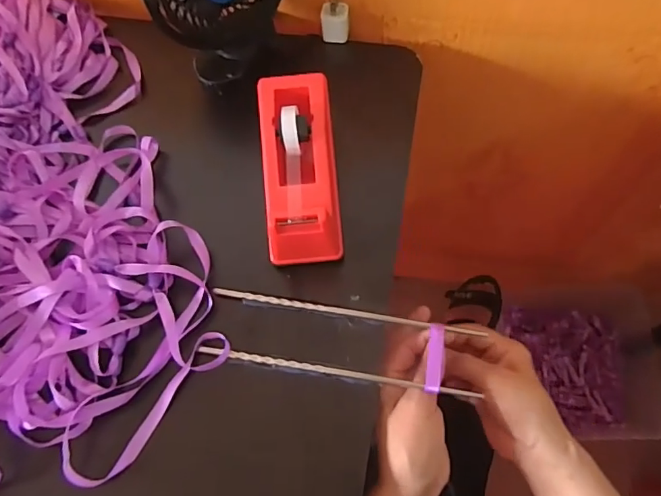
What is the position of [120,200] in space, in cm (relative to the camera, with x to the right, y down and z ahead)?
(-18.7, -4.3, 45.2)

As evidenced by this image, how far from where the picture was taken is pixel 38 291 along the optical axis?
0.407 m

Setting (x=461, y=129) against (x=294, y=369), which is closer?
(x=294, y=369)

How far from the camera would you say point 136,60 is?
53.9 centimetres

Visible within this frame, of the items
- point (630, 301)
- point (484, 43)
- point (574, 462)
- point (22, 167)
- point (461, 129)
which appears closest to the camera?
point (574, 462)

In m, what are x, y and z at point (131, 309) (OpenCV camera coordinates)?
(-0.164, 0.051, 0.418)

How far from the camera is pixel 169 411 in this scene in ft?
1.259

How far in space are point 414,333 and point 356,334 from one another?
0.159 feet

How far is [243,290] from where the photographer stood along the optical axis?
418mm

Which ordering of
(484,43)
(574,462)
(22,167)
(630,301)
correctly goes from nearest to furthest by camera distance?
(574,462), (22,167), (484,43), (630,301)

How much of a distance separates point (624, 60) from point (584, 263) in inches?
23.82

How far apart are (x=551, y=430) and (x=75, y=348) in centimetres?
37.4

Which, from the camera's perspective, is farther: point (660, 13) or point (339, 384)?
point (660, 13)

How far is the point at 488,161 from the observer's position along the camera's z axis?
0.716 meters

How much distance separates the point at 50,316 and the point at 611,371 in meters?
1.073

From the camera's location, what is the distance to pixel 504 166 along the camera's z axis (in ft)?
2.346

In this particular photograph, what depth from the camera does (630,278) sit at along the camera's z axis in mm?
973

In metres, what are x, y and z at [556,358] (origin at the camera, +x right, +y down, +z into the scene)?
(0.477, 0.233, 1.023)

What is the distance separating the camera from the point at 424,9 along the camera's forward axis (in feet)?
1.658

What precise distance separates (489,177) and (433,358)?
0.451 meters

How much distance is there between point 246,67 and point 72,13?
21.1 cm

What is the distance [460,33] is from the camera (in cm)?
52.1
